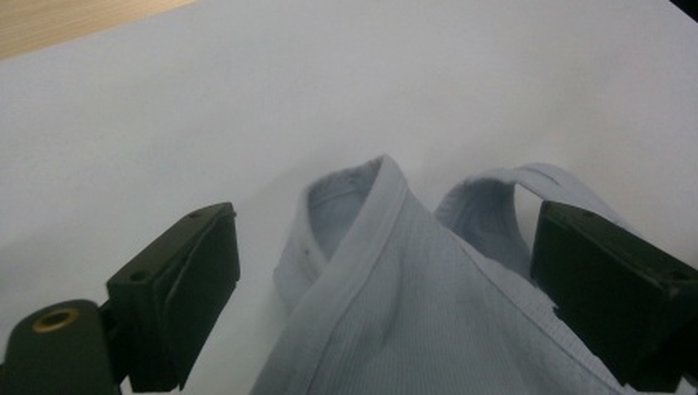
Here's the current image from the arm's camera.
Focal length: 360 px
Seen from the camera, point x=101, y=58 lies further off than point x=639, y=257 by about 5.7 in.
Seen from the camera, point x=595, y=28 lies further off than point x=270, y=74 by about 4.1 in.
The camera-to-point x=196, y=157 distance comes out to 7.9 in.
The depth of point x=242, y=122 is 8.5 in.
